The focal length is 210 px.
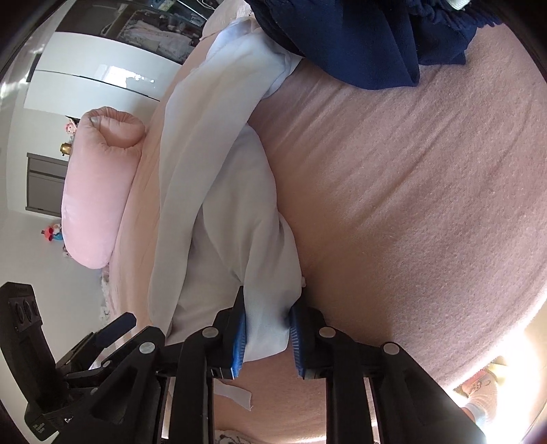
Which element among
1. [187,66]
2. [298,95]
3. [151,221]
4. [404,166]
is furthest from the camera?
[187,66]

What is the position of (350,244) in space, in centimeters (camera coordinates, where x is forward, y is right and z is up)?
(9.5, 3.6, -0.4)

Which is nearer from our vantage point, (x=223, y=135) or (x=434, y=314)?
(x=434, y=314)

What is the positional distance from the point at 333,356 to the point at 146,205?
1.437 ft

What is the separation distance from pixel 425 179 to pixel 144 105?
2079mm

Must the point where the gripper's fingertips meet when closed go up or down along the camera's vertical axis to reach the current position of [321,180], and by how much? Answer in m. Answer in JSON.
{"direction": "up", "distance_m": 0.067}

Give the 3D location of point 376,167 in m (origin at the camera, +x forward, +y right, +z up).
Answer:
(0.090, 0.049, 0.033)

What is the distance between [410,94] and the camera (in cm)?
7.6

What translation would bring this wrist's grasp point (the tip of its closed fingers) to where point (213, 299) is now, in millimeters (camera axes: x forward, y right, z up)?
(12, -44, -8)

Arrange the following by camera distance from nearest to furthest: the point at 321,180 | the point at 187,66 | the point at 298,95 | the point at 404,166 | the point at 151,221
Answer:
the point at 404,166 < the point at 321,180 < the point at 298,95 < the point at 151,221 < the point at 187,66

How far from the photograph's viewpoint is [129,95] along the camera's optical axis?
119.6 cm

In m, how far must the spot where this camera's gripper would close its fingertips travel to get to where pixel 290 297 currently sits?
0.029

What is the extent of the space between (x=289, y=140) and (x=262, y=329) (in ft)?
0.387

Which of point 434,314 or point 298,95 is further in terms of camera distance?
point 298,95

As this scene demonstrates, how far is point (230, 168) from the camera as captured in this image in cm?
13.3

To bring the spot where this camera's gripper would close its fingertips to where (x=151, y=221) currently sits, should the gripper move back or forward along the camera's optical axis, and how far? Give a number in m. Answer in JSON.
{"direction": "forward", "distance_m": 0.192}

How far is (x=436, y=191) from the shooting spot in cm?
6.8

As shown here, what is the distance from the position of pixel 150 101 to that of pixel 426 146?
2071 mm

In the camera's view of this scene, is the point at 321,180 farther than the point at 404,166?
Yes

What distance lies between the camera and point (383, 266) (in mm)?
82

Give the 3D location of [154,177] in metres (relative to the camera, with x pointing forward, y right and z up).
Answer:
(0.387, -0.254, 0.127)

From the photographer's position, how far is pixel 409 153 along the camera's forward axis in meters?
0.078

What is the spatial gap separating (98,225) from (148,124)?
591mm

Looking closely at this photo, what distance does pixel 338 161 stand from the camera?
105mm

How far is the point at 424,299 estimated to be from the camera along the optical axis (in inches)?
2.64

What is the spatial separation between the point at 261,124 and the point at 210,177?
70mm

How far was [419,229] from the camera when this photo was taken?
0.238ft
